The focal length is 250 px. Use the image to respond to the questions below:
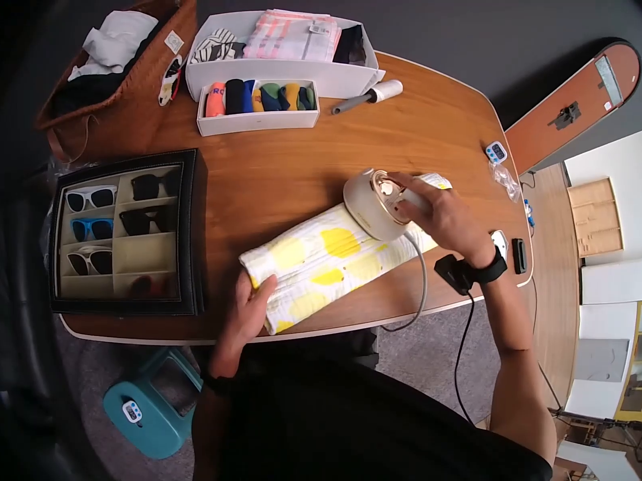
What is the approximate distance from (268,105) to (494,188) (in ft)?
2.135

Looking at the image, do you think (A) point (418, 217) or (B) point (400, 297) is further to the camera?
(B) point (400, 297)

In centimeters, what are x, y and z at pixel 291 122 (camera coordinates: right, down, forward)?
(-6.3, -22.9, 44.2)

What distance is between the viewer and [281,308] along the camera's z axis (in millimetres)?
360

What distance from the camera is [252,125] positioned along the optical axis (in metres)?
0.417

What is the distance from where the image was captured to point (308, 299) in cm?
38.4

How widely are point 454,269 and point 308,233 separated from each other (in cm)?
22.5

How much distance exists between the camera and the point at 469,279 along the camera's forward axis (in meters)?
0.296

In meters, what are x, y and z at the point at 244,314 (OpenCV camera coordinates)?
(-0.105, 0.099, 0.313)

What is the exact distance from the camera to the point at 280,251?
1.198ft

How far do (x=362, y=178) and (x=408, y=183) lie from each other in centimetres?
8.1

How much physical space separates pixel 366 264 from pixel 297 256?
0.401 feet

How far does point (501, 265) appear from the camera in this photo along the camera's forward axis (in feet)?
0.867

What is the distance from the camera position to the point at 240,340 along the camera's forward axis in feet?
1.000

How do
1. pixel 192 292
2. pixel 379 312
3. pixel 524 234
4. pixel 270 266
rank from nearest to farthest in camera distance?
pixel 192 292 < pixel 270 266 < pixel 379 312 < pixel 524 234

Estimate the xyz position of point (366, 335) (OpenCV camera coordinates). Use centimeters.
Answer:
(10.3, 22.3, 54.1)

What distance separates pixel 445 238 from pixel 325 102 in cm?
40.5

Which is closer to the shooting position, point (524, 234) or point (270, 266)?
point (270, 266)

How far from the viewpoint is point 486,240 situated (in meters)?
0.273

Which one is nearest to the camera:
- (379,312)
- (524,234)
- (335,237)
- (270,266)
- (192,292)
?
(192,292)

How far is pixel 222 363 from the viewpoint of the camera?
29.4 centimetres

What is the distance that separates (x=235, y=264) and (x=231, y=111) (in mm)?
272

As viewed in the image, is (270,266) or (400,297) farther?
(400,297)
